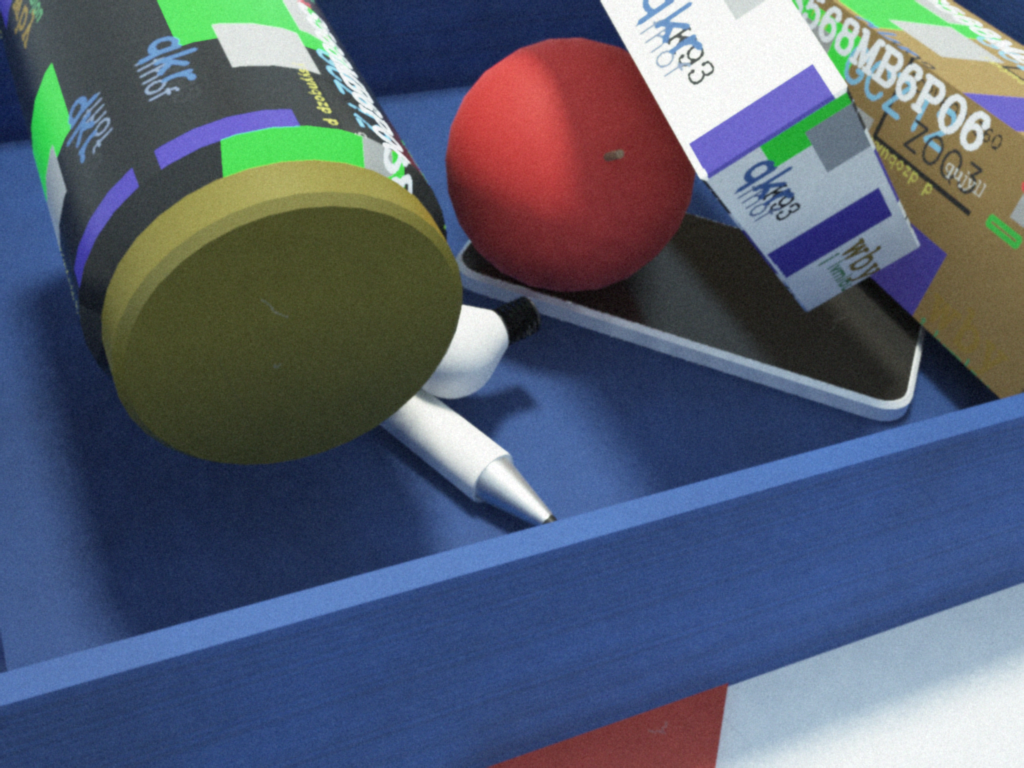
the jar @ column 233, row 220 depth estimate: 0.228 m
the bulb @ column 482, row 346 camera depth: 0.329 m
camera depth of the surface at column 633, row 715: 0.285 m
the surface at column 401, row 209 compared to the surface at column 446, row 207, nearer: the surface at column 401, row 209
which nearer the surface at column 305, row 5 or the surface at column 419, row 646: the surface at column 419, row 646
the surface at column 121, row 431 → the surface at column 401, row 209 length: 0.136 m
